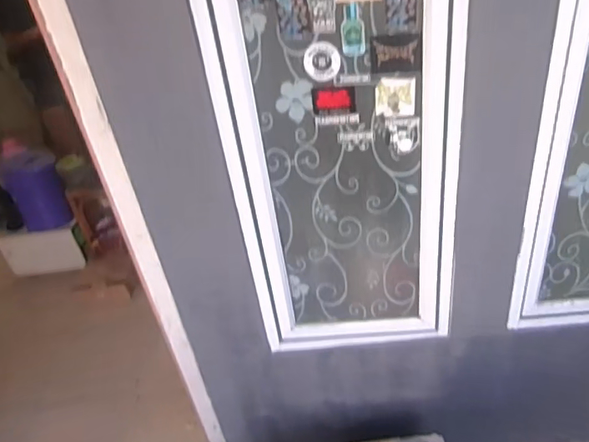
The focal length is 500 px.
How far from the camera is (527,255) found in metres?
1.209

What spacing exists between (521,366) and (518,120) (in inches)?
33.31

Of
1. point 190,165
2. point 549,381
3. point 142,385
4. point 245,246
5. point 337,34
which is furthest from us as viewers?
point 142,385

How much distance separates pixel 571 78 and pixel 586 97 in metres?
0.063

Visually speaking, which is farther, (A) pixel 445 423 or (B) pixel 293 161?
(A) pixel 445 423

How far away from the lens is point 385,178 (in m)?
1.113

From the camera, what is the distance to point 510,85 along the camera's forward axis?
3.187 ft

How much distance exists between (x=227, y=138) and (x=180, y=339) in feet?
1.951

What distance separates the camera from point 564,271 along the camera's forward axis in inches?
49.79

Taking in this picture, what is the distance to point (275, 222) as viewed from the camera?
1196 mm

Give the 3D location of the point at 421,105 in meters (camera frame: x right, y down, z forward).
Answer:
(0.267, -0.239, 1.016)

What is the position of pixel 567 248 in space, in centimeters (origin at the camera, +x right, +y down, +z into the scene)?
(71.1, 7.0, 121.9)

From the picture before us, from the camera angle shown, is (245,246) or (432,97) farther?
(245,246)

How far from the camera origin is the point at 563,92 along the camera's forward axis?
0.990 m

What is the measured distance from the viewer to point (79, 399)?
2.030 metres

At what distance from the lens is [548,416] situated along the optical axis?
156.8 cm

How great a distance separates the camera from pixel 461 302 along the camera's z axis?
50.84 inches

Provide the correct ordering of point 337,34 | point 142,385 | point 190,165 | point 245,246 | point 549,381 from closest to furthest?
point 337,34, point 190,165, point 245,246, point 549,381, point 142,385

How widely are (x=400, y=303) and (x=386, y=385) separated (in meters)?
0.332

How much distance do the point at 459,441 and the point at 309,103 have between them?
1.256 meters

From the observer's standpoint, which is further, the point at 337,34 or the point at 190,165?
the point at 190,165

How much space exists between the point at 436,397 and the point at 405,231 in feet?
2.137

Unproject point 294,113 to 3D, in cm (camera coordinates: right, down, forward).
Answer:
(0.5, -22.4, 105.4)
